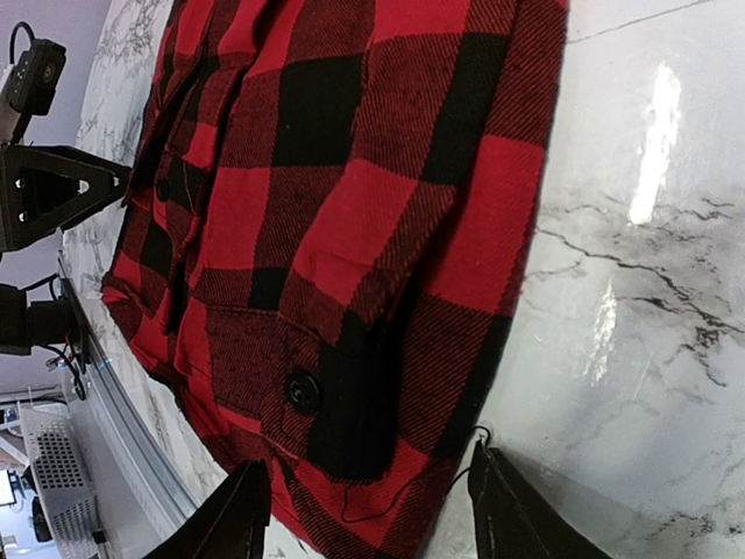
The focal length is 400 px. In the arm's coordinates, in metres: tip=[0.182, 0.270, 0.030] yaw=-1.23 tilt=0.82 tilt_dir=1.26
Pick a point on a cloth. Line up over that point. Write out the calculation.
Cloth: pixel (314, 276)
Spot straight below the gripper: (374, 476)
Error right in the picture ≈ -0.014 m
Error up in the picture ≈ 0.051 m
Picture right, in the arm's axes = (cos(yaw), sin(yaw)) = (cos(-1.23), sin(-1.23)) = (0.334, -0.942)
Picture up, in the arm's axes = (-sin(yaw), cos(yaw)) = (0.942, 0.334)
Move = error right × picture right + error up × picture up = -0.014 × (0.334, -0.942) + 0.051 × (0.942, 0.334) = (0.043, 0.030) m
Target = tip + move = (0.182, 0.270) + (0.043, 0.030) = (0.225, 0.300) m
Distance to move = √(0.043² + 0.030²) = 0.052 m
Lined up before the move (within 0.02 m)? 0.052 ≥ 0.02, so no
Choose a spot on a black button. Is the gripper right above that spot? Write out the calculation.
Black button: pixel (300, 387)
Spot straight below the gripper: (374, 476)
Error right in the picture ≈ -0.021 m
Error up in the picture ≈ 0.022 m
Picture right, in the arm's axes = (cos(yaw), sin(yaw)) = (cos(-1.23), sin(-1.23)) = (0.334, -0.942)
Picture up, in the arm's axes = (-sin(yaw), cos(yaw)) = (0.942, 0.334)
Move = error right × picture right + error up × picture up = -0.021 × (0.334, -0.942) + 0.022 × (0.942, 0.334) = (0.014, 0.027) m
Target = tip + move = (0.182, 0.270) + (0.014, 0.027) = (0.196, 0.297) m
Distance to move = √(0.014² + 0.027²) = 0.030 m
Lined up (within 0.02 m)? 0.030 ≥ 0.02, so no
